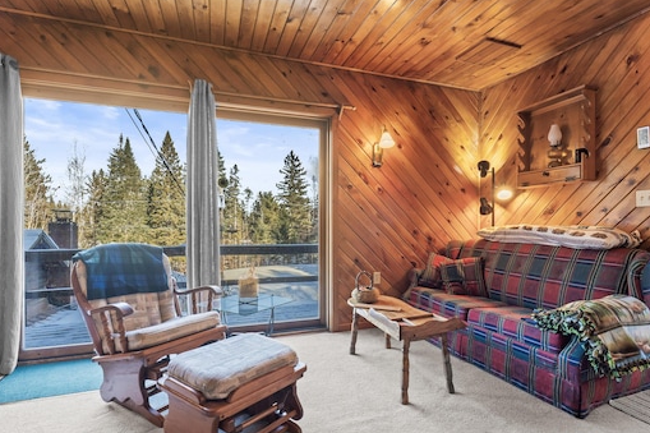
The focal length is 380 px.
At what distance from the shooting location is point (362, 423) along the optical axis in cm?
209

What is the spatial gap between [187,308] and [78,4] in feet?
8.03

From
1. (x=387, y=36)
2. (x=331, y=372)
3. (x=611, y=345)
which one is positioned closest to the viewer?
(x=611, y=345)

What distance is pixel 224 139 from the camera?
3.80 metres

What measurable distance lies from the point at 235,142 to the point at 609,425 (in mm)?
3591

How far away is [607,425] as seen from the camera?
194 centimetres

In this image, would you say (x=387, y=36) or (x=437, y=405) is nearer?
(x=437, y=405)

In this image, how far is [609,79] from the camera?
3.04 metres

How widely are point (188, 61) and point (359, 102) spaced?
1642 millimetres

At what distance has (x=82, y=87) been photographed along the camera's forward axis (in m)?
3.27

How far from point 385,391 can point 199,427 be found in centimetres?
123

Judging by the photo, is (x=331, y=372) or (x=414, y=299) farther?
(x=414, y=299)

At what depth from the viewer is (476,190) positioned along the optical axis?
4477 millimetres

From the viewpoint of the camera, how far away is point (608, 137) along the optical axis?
120 inches

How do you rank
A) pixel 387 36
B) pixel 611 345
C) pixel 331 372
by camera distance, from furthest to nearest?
pixel 387 36 > pixel 331 372 > pixel 611 345

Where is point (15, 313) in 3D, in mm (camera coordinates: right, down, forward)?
(-2295, 733, 3013)

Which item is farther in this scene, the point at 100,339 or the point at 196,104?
the point at 196,104

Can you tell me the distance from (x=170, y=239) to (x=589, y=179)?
3.69 metres

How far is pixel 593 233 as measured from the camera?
2776 millimetres

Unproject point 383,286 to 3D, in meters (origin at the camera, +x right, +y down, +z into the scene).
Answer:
(0.64, 0.76, 4.06)

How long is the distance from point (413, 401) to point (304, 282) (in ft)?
6.29

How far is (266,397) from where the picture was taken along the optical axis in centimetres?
194

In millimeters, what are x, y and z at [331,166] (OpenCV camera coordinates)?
(76, -501, 3958)
